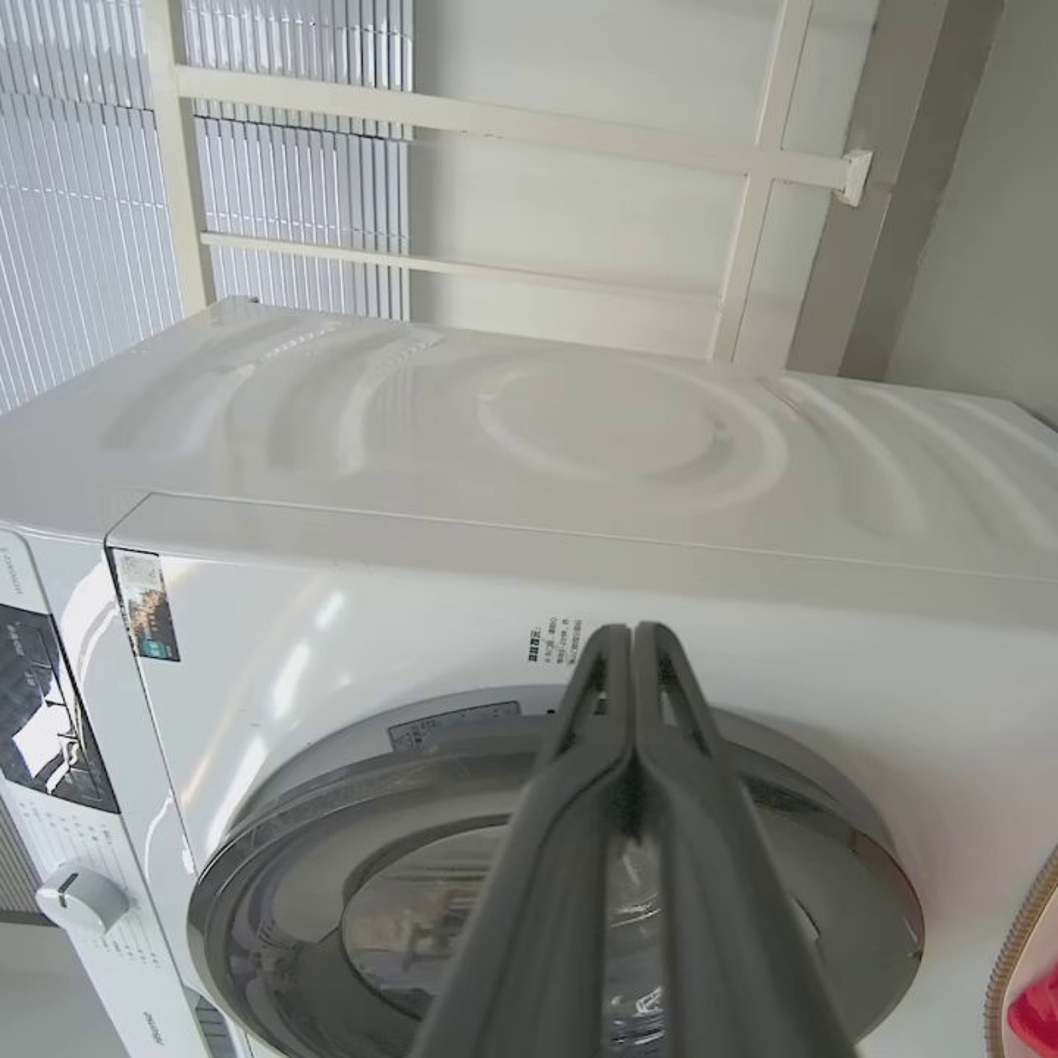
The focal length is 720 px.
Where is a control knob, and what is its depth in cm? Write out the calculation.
Pixel: (81, 898)
Edges: (51, 871), (110, 927)
Size in pixels = √((110 − 51)² + (927 − 871)²) = 81 px
Actual size ≈ 5.6 cm
Distance = focal length × actual size ÷ size in pixels = 720 × 5.6 ÷ 81 = 49.8 cm
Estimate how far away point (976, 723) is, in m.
0.411
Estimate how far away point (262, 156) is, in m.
1.065
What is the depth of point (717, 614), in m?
0.370
